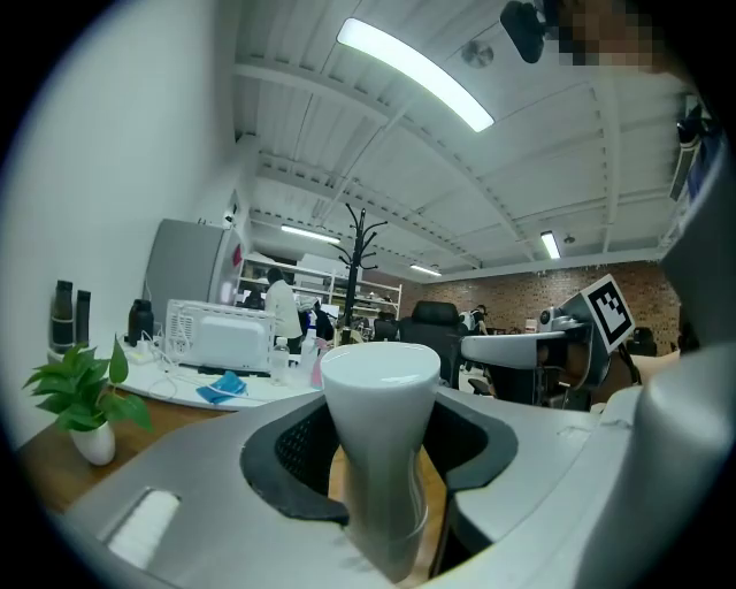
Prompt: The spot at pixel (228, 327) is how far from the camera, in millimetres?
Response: 524mm

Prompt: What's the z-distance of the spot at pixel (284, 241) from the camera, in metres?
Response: 3.603m

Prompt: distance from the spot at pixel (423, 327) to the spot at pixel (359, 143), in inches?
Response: 77.4in

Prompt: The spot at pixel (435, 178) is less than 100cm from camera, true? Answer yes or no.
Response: no

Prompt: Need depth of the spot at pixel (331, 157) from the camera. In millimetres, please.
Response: 1741mm

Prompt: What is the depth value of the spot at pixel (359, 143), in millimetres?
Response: 1520mm

